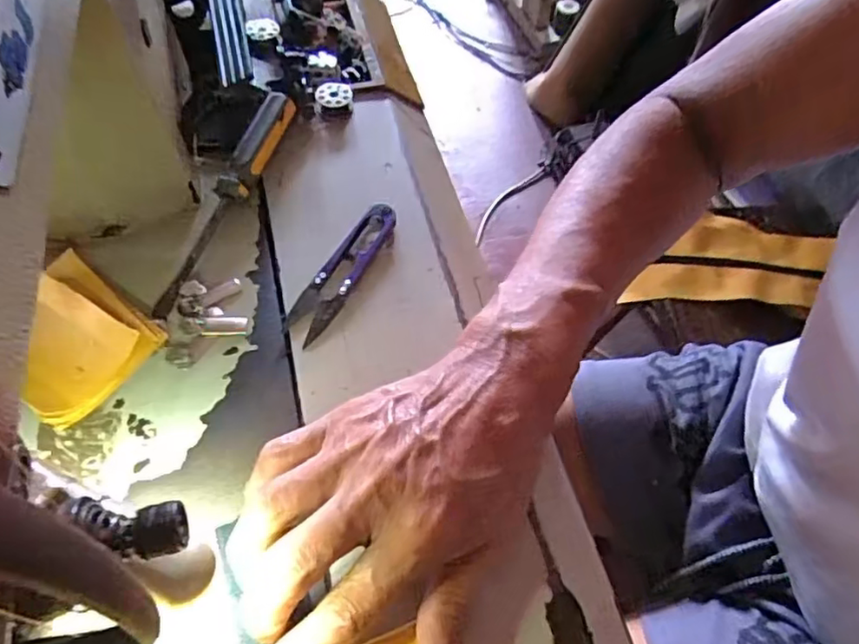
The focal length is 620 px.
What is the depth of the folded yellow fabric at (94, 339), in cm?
31.5
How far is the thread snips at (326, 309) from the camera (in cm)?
34.9
